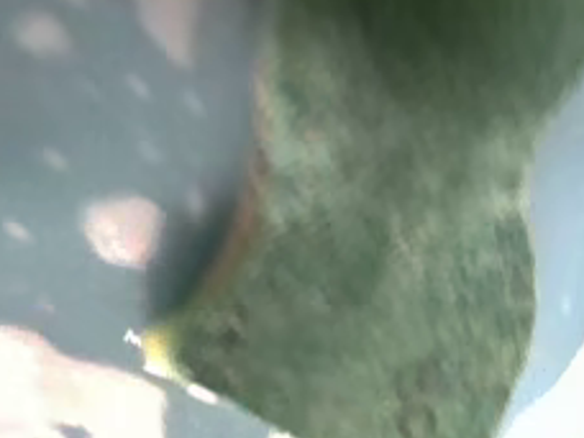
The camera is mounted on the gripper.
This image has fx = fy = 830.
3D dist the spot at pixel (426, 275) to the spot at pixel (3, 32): 95 mm
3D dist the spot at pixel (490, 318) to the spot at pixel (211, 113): 69 mm
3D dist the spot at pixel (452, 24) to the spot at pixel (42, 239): 92 mm
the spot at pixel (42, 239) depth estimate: 171 mm
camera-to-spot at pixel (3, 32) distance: 160 mm
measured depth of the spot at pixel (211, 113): 171 mm
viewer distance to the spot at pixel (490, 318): 170 mm
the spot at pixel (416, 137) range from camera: 156 mm
